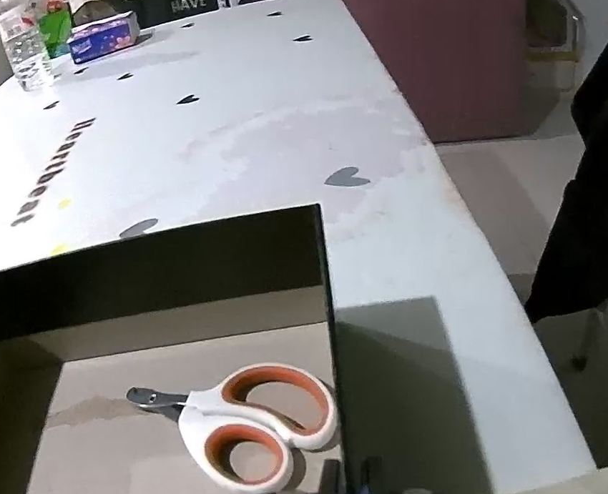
i need the depth for the spot at (65, 187)
(in cm) Reply in plain English. That's 45.6 cm.
the camera and the spot at (441, 108) less than 260 cm apart? Yes
What distance separates the spot at (269, 270) from the camera? (in cm) Reply in plain English. About 23.9 cm.
Tell which is farther away: the spot at (0, 81) or the spot at (163, 241). Reply in plain English. The spot at (0, 81) is more distant.
